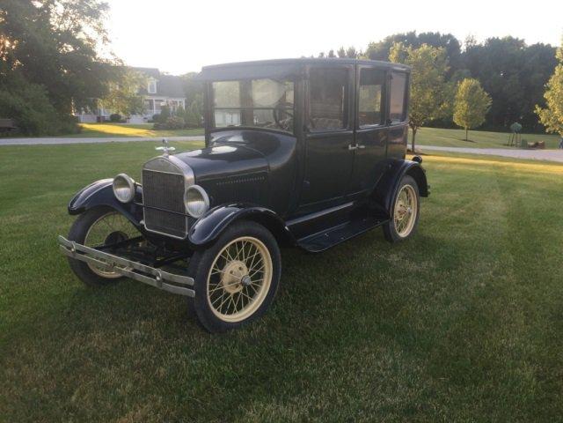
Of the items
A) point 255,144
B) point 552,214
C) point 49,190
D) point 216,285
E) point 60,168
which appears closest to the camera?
point 216,285

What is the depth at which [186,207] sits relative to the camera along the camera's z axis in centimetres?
345

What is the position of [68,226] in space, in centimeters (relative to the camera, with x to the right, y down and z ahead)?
(-303, 22, 605)

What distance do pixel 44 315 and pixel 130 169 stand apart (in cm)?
833

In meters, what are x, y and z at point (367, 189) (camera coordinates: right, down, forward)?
(1.05, -0.26, 5.24)

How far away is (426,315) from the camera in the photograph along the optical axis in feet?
11.7

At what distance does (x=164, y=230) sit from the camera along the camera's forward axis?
3.73 m

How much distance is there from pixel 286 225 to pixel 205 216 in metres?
0.94

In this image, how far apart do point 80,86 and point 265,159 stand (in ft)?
88.5

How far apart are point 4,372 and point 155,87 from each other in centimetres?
5349

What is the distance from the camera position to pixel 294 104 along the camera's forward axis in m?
4.04

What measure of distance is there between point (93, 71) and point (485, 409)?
3036 centimetres

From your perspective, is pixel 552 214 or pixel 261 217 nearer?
pixel 261 217

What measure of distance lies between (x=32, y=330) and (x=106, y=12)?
31.0 m

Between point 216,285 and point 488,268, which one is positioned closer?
point 216,285

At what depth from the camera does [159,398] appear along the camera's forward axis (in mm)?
2578

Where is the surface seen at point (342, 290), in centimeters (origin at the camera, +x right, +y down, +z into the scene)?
(58, 74, 403)

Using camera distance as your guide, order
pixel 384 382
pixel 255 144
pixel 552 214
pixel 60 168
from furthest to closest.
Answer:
pixel 60 168, pixel 552 214, pixel 255 144, pixel 384 382

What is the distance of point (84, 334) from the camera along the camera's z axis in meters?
3.27

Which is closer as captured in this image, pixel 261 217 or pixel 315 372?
pixel 315 372

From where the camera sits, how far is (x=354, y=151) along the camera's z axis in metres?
4.73

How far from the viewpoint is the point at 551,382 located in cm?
274

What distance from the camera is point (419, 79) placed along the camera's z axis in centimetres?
2298
